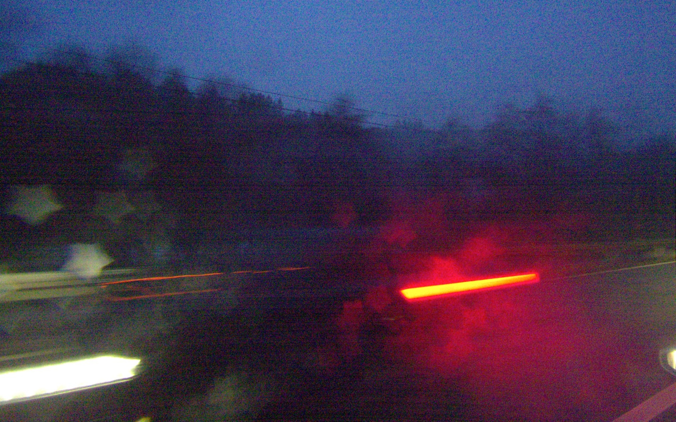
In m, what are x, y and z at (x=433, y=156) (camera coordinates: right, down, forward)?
(14.95, -8.85, 55.64)

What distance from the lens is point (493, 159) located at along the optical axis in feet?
123

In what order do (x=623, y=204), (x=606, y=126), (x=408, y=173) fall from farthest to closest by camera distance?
(x=408, y=173), (x=623, y=204), (x=606, y=126)

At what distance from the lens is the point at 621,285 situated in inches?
282

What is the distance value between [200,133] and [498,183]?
3209 cm

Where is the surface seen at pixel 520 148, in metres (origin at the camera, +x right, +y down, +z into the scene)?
(19.01, -6.57, 36.58)

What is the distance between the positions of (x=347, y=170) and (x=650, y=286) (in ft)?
72.7

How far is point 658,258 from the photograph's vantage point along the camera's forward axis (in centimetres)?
1156

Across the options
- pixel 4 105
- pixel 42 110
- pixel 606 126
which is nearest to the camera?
pixel 4 105

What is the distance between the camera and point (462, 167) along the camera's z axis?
180ft

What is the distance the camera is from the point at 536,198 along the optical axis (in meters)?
35.8

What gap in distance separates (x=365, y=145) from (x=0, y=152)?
27.2 meters

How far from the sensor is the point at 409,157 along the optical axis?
67346 millimetres

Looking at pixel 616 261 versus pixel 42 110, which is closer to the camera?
pixel 616 261

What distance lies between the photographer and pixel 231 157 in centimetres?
3563

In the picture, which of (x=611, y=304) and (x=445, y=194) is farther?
(x=445, y=194)

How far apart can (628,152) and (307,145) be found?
24.5 metres

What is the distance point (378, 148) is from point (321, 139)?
726 cm

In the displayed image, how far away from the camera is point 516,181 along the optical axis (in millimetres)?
37670

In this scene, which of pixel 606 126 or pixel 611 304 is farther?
pixel 606 126

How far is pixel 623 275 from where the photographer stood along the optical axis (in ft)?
27.5

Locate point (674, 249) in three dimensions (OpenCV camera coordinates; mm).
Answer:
(13609, 1419, 14110)

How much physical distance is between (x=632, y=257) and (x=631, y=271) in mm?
4088
